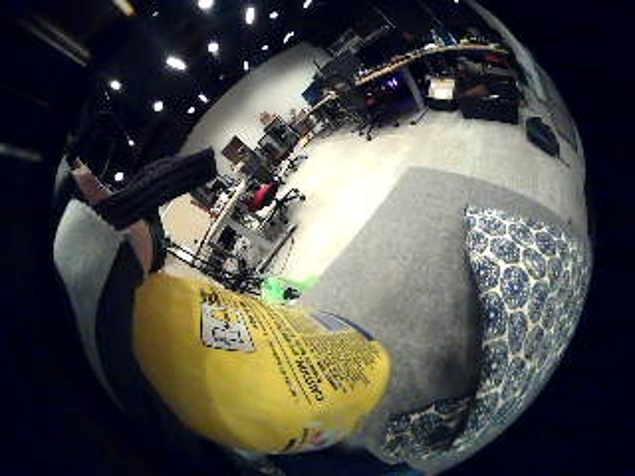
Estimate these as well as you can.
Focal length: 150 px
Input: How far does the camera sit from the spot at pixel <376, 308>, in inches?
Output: I'd estimate 7.8 in.
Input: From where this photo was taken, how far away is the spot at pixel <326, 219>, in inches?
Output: About 61.7 in.
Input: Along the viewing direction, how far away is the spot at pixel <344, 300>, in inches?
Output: I'd say 9.5 in.
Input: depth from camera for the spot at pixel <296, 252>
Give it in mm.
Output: Its depth is about 1606 mm.
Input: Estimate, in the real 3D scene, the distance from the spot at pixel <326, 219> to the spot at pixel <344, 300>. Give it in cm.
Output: Just about 134.5 cm.
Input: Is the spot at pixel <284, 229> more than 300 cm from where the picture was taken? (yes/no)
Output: No.
